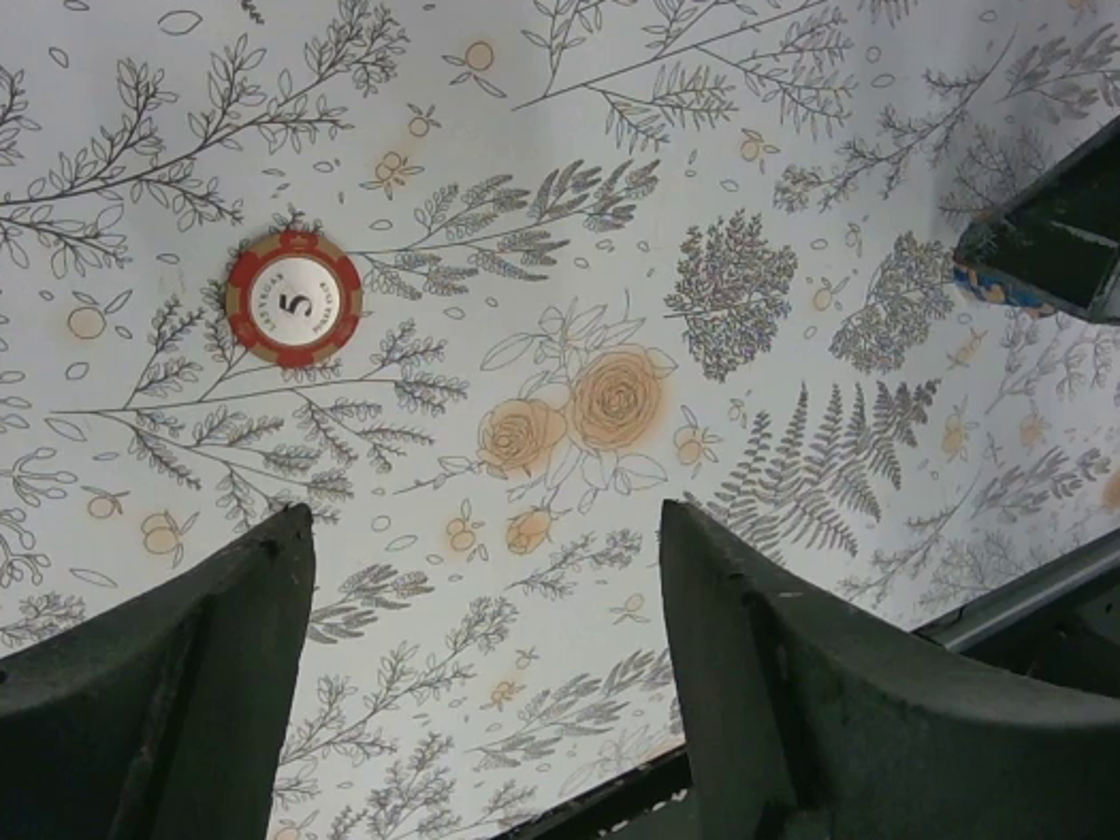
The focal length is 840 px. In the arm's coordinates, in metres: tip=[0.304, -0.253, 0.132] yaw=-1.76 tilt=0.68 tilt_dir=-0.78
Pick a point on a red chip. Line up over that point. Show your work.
Red chip: at (295, 291)
Where the gripper would land: (321, 366)
Error right in the picture ~ -0.007 m
Error up in the picture ~ 0.024 m
Picture right, in the arm's axes = (cos(yaw), sin(yaw)) = (cos(-1.76), sin(-1.76)) = (-0.188, -0.982)
Picture up, in the arm's axes = (-sin(yaw), cos(yaw)) = (0.982, -0.188)
Move = error right * picture right + error up * picture up = -0.007 * (-0.188, -0.982) + 0.024 * (0.982, -0.188) = (0.025, 0.002) m
Goal = tip + move = (0.304, -0.253) + (0.025, 0.002) = (0.329, -0.251) m
Distance to move = sqrt(0.025**2 + 0.002**2) = 0.025 m
Lined up before moving (within 0.02 m)? 0.025 >= 0.02, so no
